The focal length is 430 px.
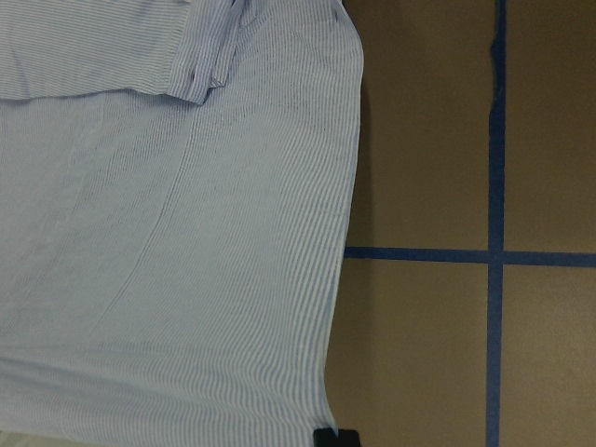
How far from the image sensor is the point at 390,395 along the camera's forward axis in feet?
1.216

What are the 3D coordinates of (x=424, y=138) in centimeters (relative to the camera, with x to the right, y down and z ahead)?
(8.8, -5.9, 30.4)

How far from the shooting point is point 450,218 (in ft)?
1.025

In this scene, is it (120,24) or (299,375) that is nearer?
(299,375)

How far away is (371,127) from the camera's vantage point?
12.46 inches

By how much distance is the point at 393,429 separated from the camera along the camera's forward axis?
37.9cm

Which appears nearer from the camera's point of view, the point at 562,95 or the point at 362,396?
the point at 562,95

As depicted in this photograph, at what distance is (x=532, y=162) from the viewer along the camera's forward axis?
281mm

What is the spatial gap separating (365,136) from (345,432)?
8.67 inches

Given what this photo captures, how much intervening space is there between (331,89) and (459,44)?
87mm

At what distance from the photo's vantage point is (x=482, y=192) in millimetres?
299

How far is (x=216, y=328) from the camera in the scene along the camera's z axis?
0.259 metres

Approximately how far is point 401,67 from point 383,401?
0.902 ft

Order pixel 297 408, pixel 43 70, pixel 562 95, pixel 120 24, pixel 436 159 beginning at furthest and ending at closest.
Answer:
pixel 43 70, pixel 120 24, pixel 436 159, pixel 562 95, pixel 297 408

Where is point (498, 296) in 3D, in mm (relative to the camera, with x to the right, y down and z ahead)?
(145, 54, 313)

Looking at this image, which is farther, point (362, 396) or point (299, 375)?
point (362, 396)

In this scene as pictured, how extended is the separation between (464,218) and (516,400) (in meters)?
0.148

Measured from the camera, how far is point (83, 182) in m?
0.373

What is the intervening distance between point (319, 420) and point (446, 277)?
0.186 metres

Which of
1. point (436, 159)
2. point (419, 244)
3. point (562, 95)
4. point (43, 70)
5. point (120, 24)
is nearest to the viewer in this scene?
point (562, 95)

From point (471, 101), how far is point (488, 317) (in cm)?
15.7

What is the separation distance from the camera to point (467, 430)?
0.351m

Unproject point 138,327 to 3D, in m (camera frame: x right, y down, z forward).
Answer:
(-0.108, 0.071, 0.290)
